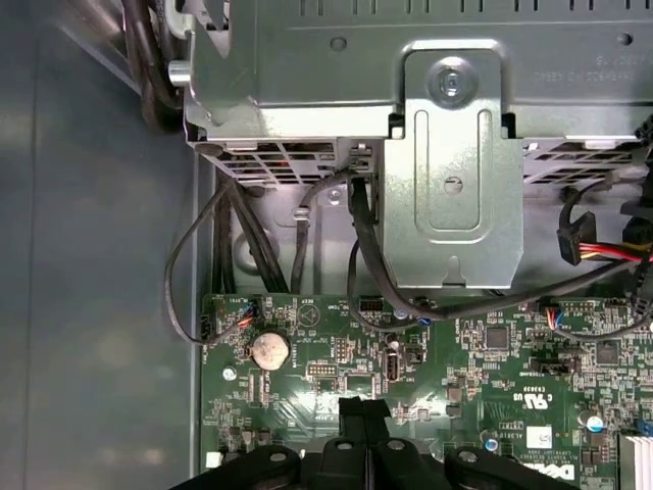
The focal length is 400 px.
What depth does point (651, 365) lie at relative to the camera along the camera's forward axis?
8.36 inches

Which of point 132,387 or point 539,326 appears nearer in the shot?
point 132,387

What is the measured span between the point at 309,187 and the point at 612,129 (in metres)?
0.146

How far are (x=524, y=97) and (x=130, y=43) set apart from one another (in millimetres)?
134

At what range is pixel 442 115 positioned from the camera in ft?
0.462

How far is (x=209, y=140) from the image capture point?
0.148 m

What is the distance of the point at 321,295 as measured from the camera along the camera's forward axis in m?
0.223

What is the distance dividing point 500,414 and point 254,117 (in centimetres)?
19.5

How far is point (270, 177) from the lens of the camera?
0.214 meters

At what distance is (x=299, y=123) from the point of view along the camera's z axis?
0.146m

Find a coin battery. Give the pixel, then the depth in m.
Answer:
[269, 350], 0.218 m

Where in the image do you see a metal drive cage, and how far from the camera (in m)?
[448, 154], 0.140 m

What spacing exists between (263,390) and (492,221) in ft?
0.501

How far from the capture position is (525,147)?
15.0 centimetres

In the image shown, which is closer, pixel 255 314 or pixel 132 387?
pixel 132 387

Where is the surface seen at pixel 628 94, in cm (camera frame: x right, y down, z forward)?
(10.5, -5.4, 13.9)

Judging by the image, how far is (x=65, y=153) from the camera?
119mm

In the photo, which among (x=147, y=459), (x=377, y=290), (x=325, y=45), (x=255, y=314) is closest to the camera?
(x=325, y=45)

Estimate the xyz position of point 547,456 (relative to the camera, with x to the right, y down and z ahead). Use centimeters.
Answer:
(11.9, 11.1, 21.4)
